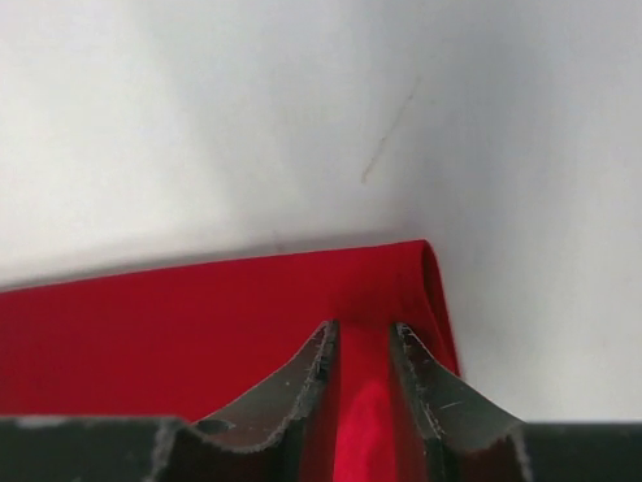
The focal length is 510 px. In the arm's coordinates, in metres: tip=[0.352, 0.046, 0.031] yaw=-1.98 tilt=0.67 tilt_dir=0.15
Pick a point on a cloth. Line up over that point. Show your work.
Cloth: at (160, 342)
Where the gripper would land: (382, 309)
Error right in the image ~ -0.086 m
Error up in the image ~ -0.023 m
Image right, in the arm's axes = (cos(yaw), sin(yaw)) = (cos(-1.98), sin(-1.98)) = (-0.398, -0.917)
Image up, in the arm's axes = (-sin(yaw), cos(yaw)) = (0.917, -0.398)
Move = error right * image right + error up * image up = -0.086 * (-0.398, -0.917) + (-0.023) * (0.917, -0.398) = (0.013, 0.088) m
Target = tip + move = (0.352, 0.046) + (0.013, 0.088) = (0.365, 0.134) m
Distance to move = sqrt(0.013**2 + 0.088**2) = 0.089 m
Lined up before moving (within 0.02 m)? 0.089 >= 0.02, so no
